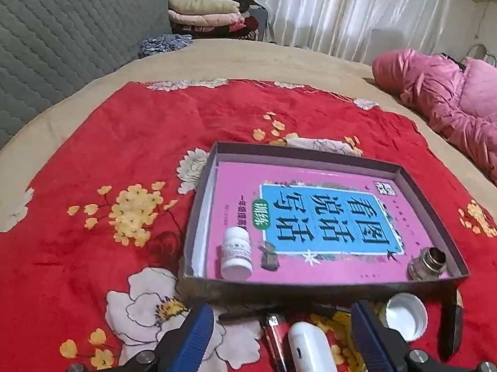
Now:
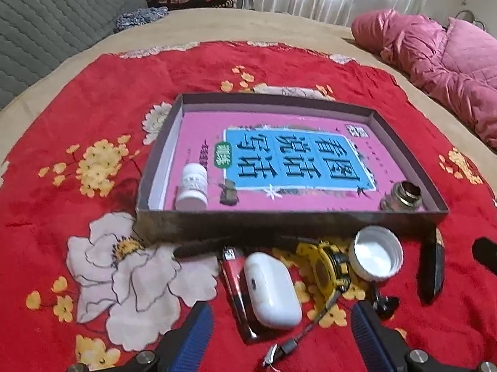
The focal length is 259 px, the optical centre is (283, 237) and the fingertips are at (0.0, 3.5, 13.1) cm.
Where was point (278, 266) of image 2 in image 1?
[317, 332]
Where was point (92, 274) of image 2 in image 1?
[137, 334]
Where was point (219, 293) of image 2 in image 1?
[262, 356]
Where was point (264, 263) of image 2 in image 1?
[307, 332]
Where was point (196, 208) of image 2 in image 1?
[243, 277]
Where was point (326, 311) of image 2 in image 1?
out of view
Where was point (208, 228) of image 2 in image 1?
[251, 293]
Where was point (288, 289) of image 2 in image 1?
[326, 353]
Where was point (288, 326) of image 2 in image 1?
out of view
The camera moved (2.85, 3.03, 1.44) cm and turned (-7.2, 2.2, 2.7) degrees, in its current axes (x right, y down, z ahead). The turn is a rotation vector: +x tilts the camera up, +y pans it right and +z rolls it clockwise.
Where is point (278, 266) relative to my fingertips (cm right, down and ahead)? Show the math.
In image 1: (317, 332)
Lens distortion: too large to triangulate
Depth by eye ≈ 19.3 cm
Right of the camera = (x - centre x) × depth / focal length = (278 - 283) × 19.3 / 259 = -0.4 cm
Down from the camera = (y - centre y) × depth / focal length = (266 - 237) × 19.3 / 259 = 2.2 cm
Offset = (right, down, depth) - fingertips = (-0.4, 2.2, 19.3) - (0.0, 3.5, 13.1) = (-0.4, -1.3, 6.2) cm
Between the fingers? no
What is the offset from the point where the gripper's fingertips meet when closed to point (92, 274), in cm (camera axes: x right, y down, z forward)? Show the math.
In image 1: (137, 334)
Lens distortion: too large to triangulate
Depth by eye ≈ 15.8 cm
Right of the camera ≈ -14.8 cm
Down from the camera ≈ 2.9 cm
Offset = (right, down, depth) - fingertips = (-14.8, 2.9, 15.8) - (0.0, 3.5, 13.1) = (-14.8, -0.6, 2.7) cm
Between the fingers? no
